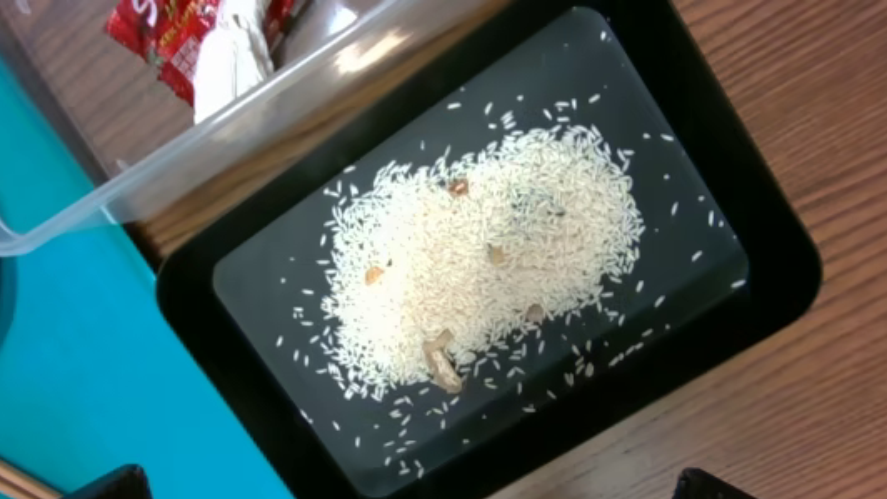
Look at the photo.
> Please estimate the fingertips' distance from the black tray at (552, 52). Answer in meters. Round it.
0.25
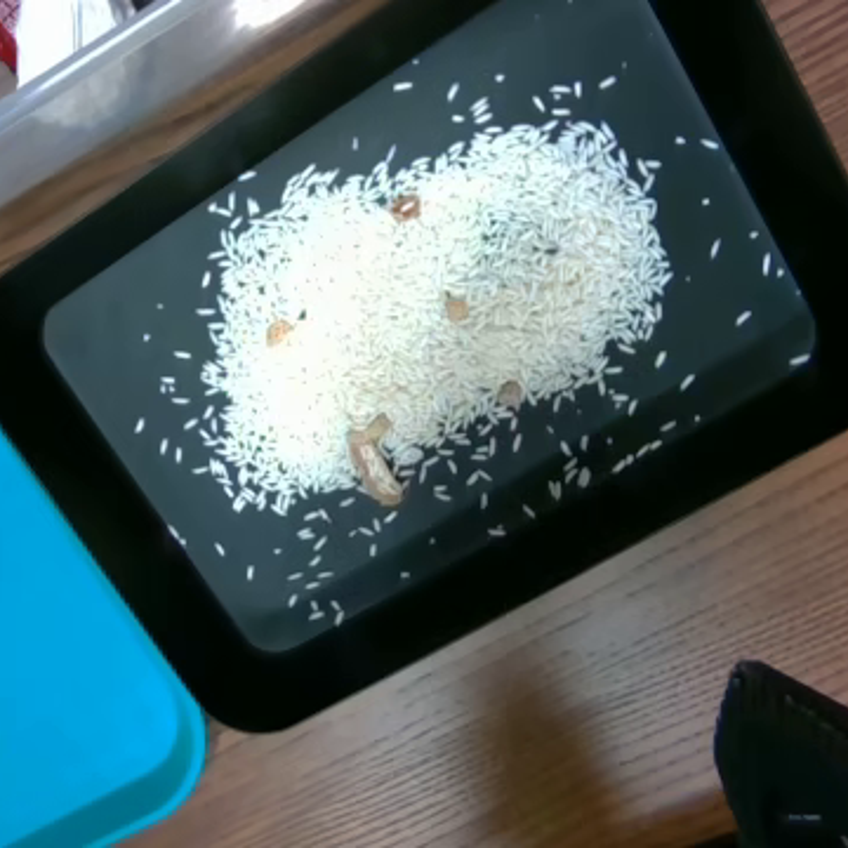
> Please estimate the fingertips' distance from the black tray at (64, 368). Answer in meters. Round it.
0.24
